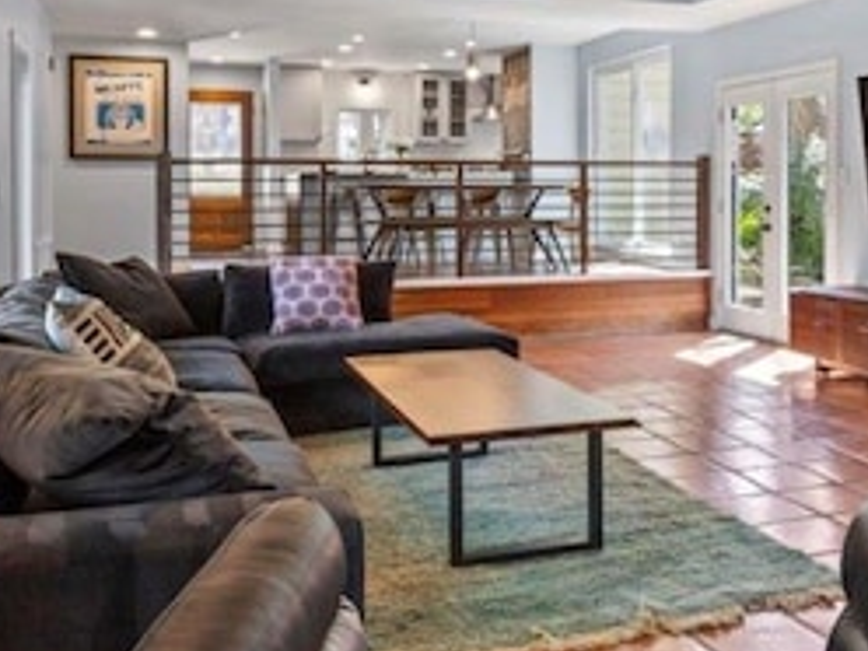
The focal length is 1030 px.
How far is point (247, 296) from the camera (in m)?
5.406
